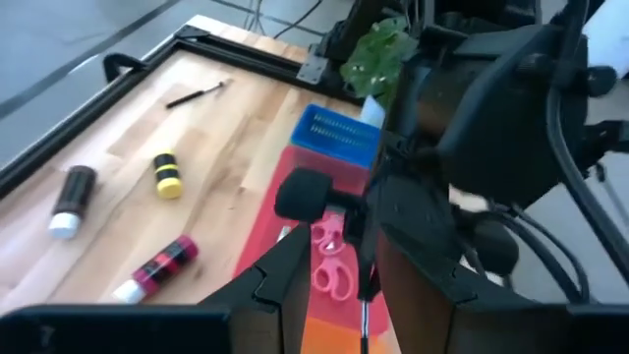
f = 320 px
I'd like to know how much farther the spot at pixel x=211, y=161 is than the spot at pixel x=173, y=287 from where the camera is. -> around 14.4 centimeters
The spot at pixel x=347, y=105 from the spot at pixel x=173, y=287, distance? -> around 51.8 centimeters
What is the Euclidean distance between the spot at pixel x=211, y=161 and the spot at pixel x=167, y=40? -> around 36.6 centimeters
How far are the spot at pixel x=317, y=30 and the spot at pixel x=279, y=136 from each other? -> around 242.1 centimeters
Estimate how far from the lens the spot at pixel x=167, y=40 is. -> around 71.0 centimeters
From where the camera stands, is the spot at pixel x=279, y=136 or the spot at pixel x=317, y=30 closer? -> the spot at pixel x=279, y=136
